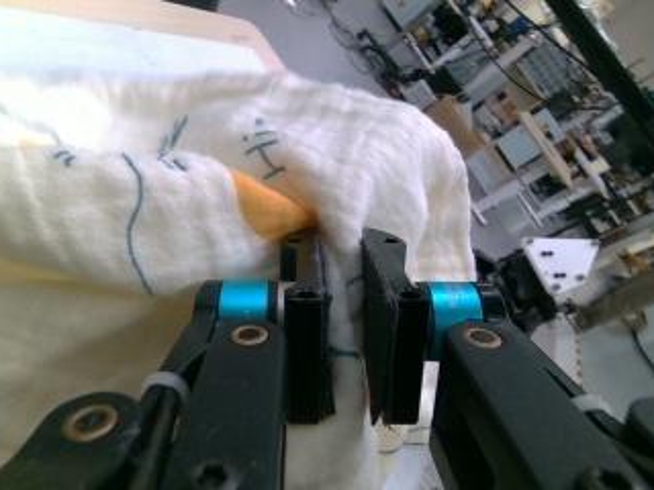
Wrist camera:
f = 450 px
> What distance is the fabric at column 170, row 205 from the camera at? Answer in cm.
9.9cm
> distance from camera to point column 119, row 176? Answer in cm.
9.8cm
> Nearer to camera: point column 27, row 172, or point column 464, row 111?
point column 27, row 172
